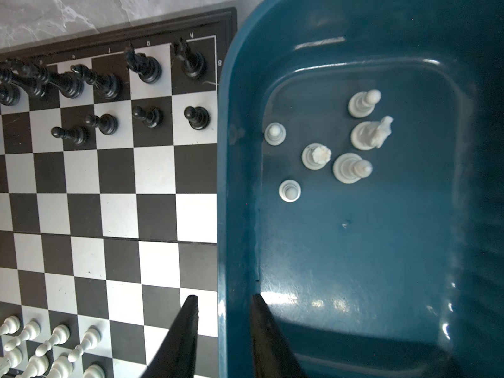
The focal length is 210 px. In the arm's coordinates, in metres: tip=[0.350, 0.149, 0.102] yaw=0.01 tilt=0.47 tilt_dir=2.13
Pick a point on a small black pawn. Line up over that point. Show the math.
Small black pawn: pixel (105, 123)
Where the gripper would land: (233, 276)
Error right in the picture ≈ -0.108 m
Error up in the picture ≈ 0.089 m
Picture right, in the arm's axes = (cos(yaw), sin(yaw)) = (cos(0.01), sin(0.01)) = (1.000, 0.010)
Picture up, in the arm's axes = (-sin(yaw), cos(yaw)) = (-0.010, 1.000)
Move = error right × picture right + error up × picture up = -0.108 × (1.000, 0.010) + 0.089 × (-0.010, 1.000) = (-0.109, 0.088) m
New position = tip + move = (0.350, 0.149) + (-0.109, 0.088) = (0.241, 0.237) m
Distance to move = √((-0.109)² + 0.088²) = 0.140 m
Lined up to begin with (within 0.02 m)? 0.140 ≥ 0.02, so no
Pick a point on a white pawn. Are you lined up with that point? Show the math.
White pawn: pixel (362, 102)
Where the gripper would land: (233, 276)
Error right in the picture ≈ 0.075 m
Error up in the picture ≈ 0.096 m
Picture right, in the arm's axes = (cos(yaw), sin(yaw)) = (cos(0.01), sin(0.01)) = (1.000, 0.010)
Picture up, in the arm's axes = (-sin(yaw), cos(yaw)) = (-0.010, 1.000)
Move = error right × picture right + error up × picture up = 0.075 × (1.000, 0.010) + 0.096 × (-0.010, 1.000) = (0.074, 0.097) m
New position = tip + move = (0.350, 0.149) + (0.074, 0.097) = (0.424, 0.246) m
Distance to move = √(0.074² + 0.097²) = 0.122 m
Lined up (within 0.02 m)? 0.122 ≥ 0.02, so no
